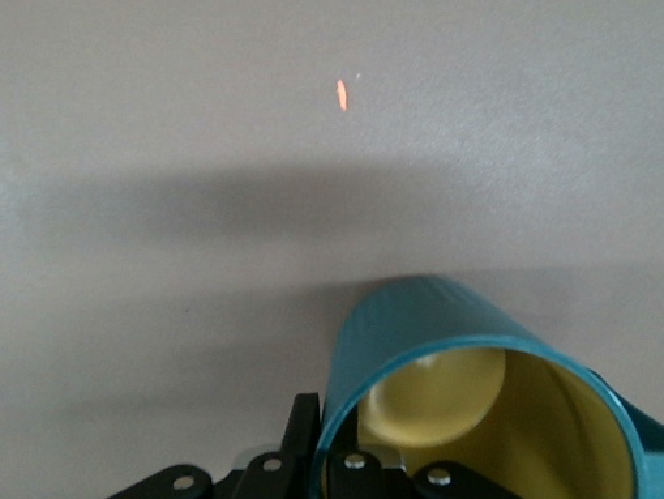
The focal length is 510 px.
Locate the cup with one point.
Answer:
[461, 355]

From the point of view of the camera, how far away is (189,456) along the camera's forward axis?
0.768 feet

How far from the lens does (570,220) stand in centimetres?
20.2

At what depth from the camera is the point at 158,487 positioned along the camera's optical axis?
0.110 metres

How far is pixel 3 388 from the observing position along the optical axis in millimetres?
239

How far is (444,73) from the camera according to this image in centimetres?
20.0

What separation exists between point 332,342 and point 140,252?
9.2cm

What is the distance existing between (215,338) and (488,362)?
0.117 metres

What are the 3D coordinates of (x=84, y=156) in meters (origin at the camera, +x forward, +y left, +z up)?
(0.220, 0.106, 0.040)

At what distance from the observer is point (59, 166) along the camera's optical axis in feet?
0.729

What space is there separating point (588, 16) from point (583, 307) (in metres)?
0.118

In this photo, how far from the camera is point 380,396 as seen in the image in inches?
8.35

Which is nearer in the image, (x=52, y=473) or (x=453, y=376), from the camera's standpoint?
(x=453, y=376)

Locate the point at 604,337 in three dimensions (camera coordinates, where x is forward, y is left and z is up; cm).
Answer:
(20.7, -11.5, -3.7)

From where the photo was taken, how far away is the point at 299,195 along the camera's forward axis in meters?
0.213

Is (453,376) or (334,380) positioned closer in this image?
(334,380)

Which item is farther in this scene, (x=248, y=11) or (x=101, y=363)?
(x=101, y=363)

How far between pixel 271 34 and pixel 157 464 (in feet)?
0.644
